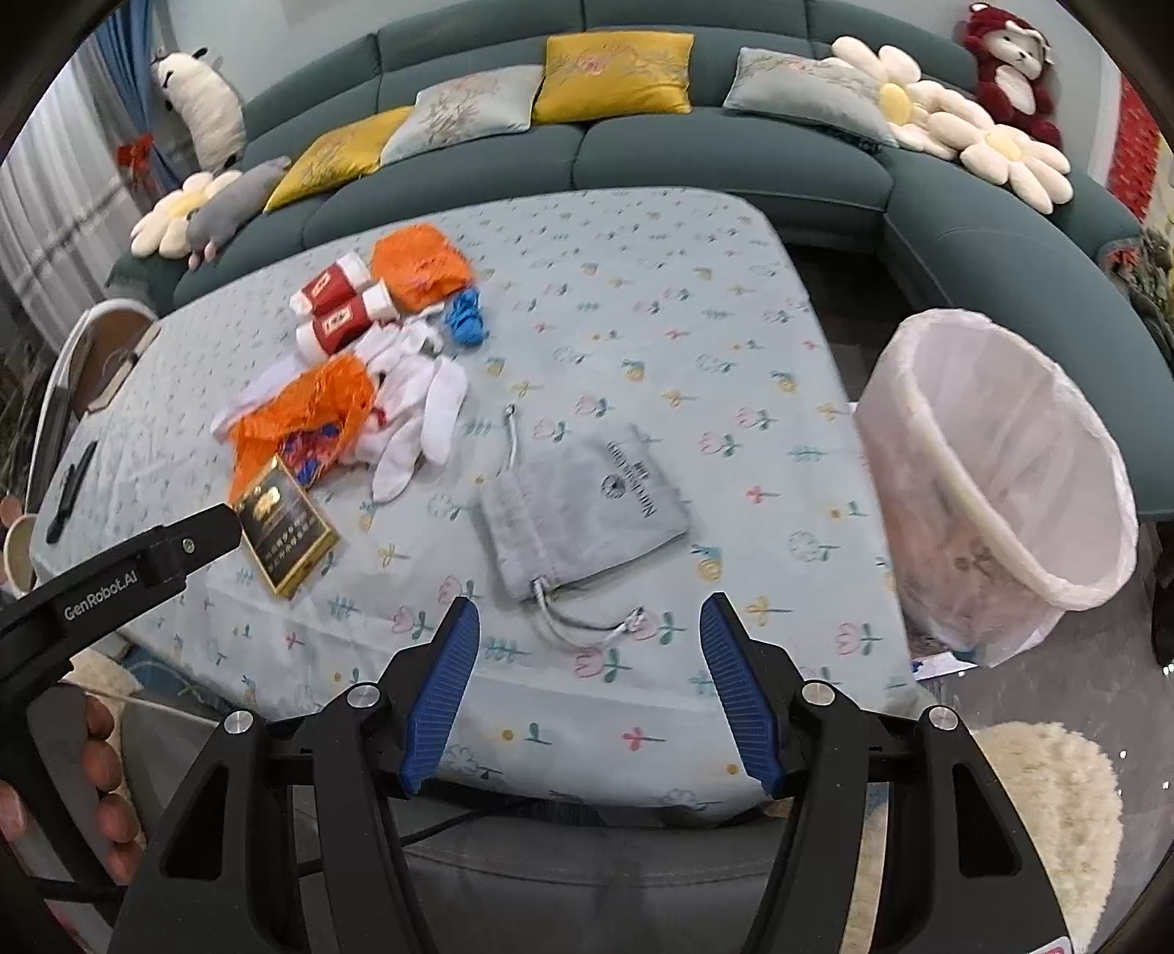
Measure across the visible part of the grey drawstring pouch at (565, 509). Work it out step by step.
Real size ≈ 9.4 cm
Opposite edges: (490, 541), (661, 469)
Apparent size = √((661 - 490)² + (541 - 469)²) = 186 px
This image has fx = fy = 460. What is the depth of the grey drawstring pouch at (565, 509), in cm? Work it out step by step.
Distance = focal length × real size / apparent size = 460 × 9.4 / 186 = 23.2 cm
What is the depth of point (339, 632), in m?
0.212
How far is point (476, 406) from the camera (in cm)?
28.8
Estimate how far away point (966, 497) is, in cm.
17.6
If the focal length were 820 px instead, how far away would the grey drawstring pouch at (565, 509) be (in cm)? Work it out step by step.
Distance = focal length × real size / apparent size = 820 × 9.4 / 186 = 41.4 cm
